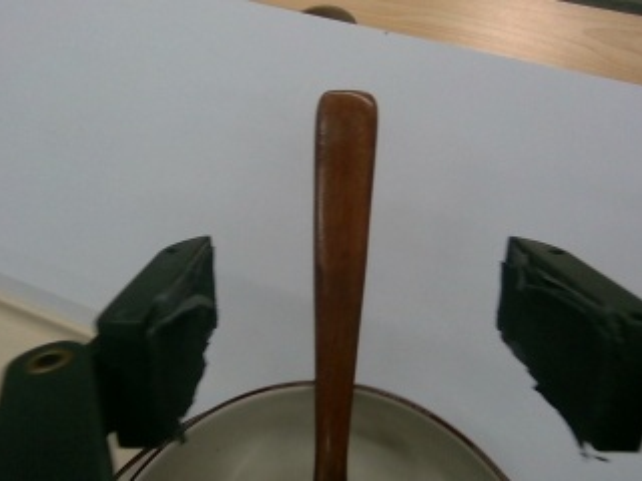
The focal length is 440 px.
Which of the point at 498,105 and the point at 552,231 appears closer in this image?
the point at 552,231

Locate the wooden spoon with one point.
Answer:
(344, 271)

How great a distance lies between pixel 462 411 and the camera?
0.18 meters

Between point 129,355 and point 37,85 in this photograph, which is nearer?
point 129,355

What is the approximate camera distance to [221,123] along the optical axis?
0.843ft

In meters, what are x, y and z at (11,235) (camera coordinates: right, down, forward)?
(-0.163, -0.003, 0.227)

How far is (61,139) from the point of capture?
0.839 feet

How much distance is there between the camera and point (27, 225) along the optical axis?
0.23m

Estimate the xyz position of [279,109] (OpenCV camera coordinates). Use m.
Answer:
(-0.024, -0.078, 0.260)

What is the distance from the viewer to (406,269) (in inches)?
8.36

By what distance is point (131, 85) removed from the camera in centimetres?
27.4

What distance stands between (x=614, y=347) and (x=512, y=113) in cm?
21.7

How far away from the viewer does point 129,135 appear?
0.26 metres

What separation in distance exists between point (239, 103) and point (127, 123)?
6.8 cm

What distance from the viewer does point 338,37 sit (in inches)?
11.25

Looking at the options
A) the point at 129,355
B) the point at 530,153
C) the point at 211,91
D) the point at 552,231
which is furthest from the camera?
the point at 211,91

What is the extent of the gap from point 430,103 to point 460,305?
0.406 feet

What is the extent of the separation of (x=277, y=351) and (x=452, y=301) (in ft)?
0.28
